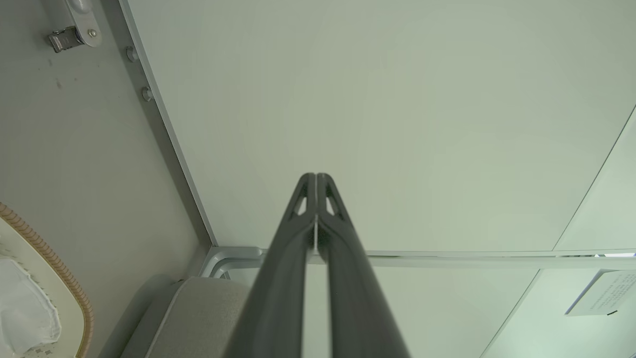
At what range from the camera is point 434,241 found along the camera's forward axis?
83.3 centimetres

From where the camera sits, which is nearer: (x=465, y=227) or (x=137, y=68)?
(x=137, y=68)

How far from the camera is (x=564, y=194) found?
68.1cm

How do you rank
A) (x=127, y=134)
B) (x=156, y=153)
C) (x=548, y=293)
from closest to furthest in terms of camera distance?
(x=127, y=134)
(x=156, y=153)
(x=548, y=293)

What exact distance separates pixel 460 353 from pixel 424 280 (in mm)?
548

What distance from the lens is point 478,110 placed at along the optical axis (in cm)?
58.1

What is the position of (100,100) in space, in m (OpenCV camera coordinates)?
(-0.478, -0.172, 0.536)

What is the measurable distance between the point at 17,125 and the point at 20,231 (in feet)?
0.74

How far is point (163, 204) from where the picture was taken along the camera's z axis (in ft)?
2.47

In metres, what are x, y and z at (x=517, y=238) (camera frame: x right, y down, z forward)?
(0.588, 0.175, 0.787)

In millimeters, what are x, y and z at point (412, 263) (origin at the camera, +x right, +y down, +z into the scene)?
(316, 285, 904)

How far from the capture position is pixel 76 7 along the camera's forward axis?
15.68 inches

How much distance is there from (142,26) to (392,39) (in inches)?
21.35

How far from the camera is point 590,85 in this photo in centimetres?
52.4

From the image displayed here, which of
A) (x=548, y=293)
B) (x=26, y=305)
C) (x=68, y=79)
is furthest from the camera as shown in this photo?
(x=548, y=293)

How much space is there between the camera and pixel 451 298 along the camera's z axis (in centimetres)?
97.7

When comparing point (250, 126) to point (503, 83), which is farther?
point (250, 126)

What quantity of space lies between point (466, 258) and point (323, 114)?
660 millimetres

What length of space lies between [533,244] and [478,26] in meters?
0.67

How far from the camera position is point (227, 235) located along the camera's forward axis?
896 millimetres

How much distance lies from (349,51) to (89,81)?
55.2 cm

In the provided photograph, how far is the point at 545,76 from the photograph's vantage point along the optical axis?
1.720 feet

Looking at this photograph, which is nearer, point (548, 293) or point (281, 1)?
point (281, 1)
